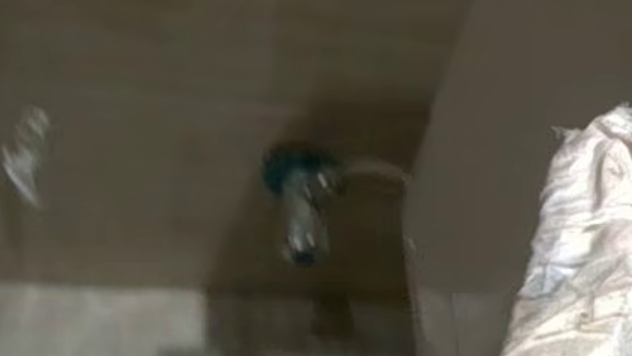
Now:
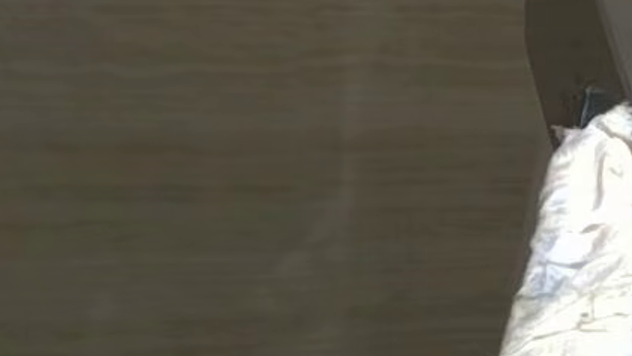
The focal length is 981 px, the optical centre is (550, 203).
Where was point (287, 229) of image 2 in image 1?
out of view
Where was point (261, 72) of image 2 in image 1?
out of view
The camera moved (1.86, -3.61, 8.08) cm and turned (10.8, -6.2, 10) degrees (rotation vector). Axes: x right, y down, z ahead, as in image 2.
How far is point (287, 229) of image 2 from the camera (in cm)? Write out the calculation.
Match in image 1: out of view, so can't triangulate
Depth by eye ≈ 45.4 cm
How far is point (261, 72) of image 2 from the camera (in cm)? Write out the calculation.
Match in image 1: out of view, so can't triangulate
Depth by eye ≈ 38.8 cm
